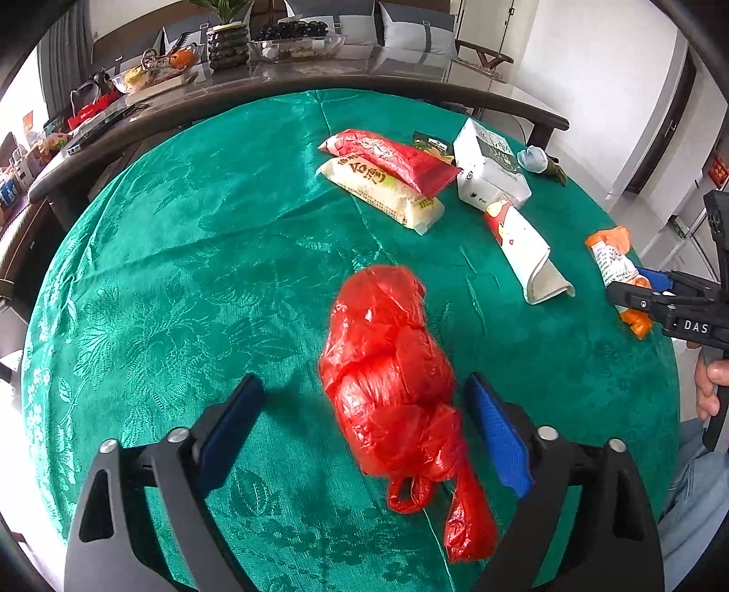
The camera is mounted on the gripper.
Give me the range from the camera to pixel x=139, y=342. A rough figure will do. Write numbers in words. Twelve centimetres
distance camera pixel x=568, y=328
A rough figure will do. Write numbers in words. Fifteen centimetres
Does pixel x=591, y=292 fall at a range of less than 8.7 centimetres from the camera? Answer yes or no. No
how far away is pixel x=229, y=479 from the camera in this shot
A rough figure will do. Write numbers in words. Nine centimetres
Say the depth of pixel x=390, y=353. A rough figure will do. Write numbers in words. Nine centimetres
Which has the lower depth value, pixel x=422, y=442 or pixel x=232, y=199? Pixel x=422, y=442
